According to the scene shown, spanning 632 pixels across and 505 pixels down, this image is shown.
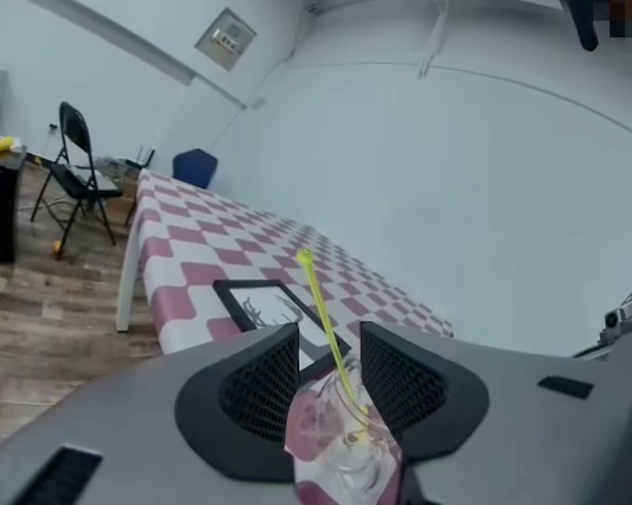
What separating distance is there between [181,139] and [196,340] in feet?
7.96

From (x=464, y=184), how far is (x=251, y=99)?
2389 millimetres

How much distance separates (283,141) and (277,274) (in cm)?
156.9

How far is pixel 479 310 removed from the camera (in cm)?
80.5

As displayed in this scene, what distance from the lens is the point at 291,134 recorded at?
1.62 m

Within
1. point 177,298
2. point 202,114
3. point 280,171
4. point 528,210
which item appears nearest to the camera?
point 177,298

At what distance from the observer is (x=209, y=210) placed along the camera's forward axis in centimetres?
62.9

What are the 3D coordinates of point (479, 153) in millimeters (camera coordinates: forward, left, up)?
(806, -827, 477)

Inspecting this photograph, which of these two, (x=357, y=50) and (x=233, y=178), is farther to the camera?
(x=233, y=178)

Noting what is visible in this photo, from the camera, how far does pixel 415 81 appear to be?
3.285 ft

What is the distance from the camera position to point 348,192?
1.25m

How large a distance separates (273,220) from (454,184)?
92.8 cm

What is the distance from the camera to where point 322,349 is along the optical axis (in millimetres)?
317

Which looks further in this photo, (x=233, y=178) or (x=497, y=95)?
(x=233, y=178)

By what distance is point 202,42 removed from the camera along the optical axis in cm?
132.0

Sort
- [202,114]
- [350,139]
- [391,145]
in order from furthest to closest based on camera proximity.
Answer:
[202,114], [350,139], [391,145]

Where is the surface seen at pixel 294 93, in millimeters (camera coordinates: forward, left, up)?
(1688, 236, 1526)

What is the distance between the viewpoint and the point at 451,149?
2.923ft

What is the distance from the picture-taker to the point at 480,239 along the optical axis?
2.669ft

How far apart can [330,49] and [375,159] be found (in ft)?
4.88

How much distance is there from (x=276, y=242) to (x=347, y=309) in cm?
33.7

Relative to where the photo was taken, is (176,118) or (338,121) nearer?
(338,121)

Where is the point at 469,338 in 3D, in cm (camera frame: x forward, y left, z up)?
(81.8, -69.5, -42.5)
